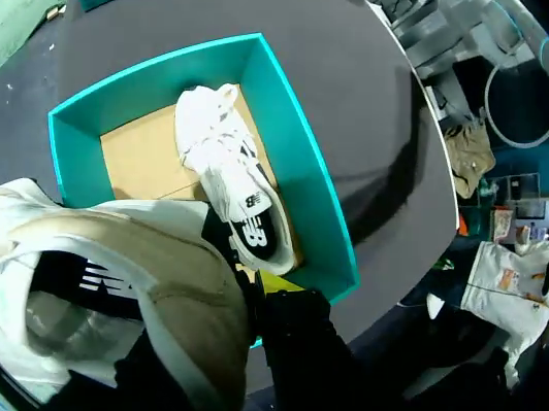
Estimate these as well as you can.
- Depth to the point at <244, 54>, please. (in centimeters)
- Somewhere near 25.2 centimeters.
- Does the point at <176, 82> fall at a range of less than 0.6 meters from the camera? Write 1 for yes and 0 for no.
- 1
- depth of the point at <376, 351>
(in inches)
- Estimated at 62.9 inches.
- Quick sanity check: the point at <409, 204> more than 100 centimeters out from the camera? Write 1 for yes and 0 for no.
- 0
